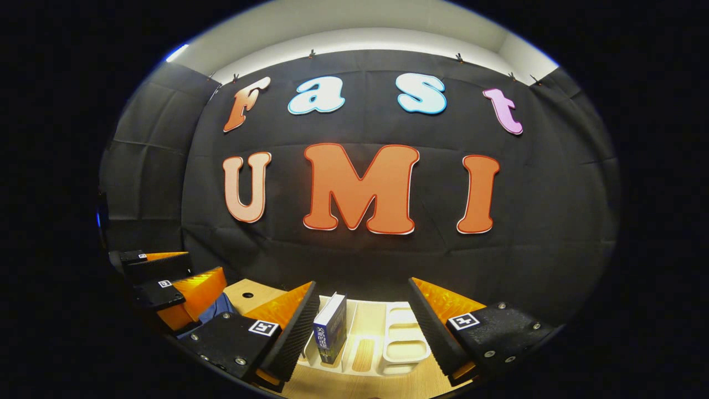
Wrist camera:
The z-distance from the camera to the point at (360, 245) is 55.7 centimetres.
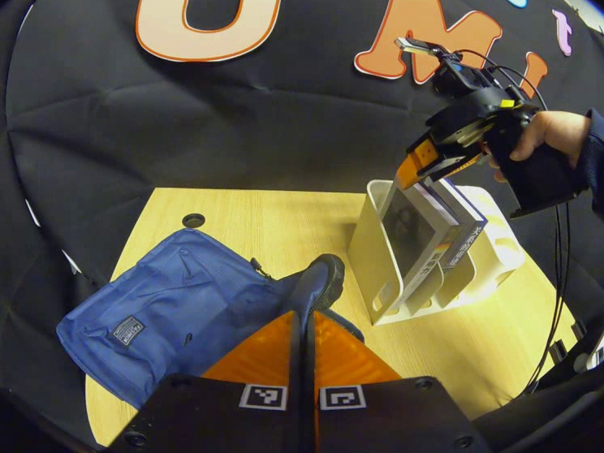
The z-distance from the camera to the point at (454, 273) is 44.6 centimetres.
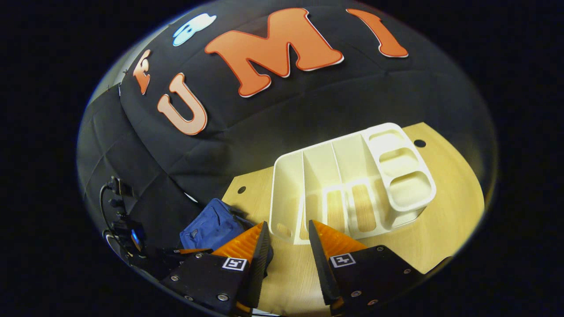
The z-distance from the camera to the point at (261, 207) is 51.8 centimetres.
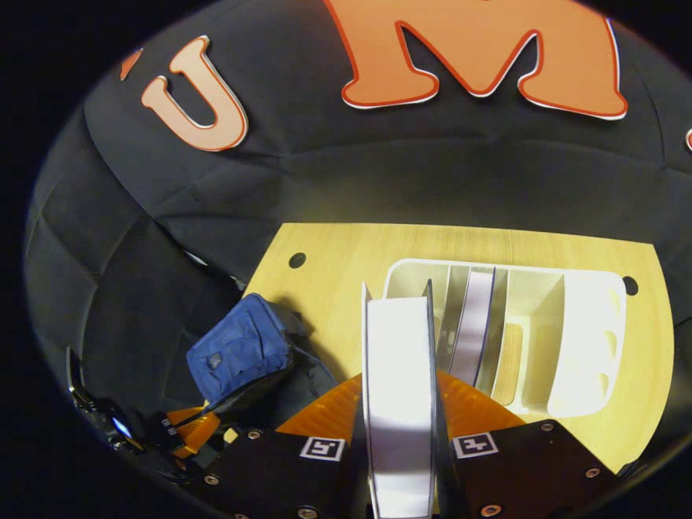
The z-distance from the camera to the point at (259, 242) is 82.6 centimetres.
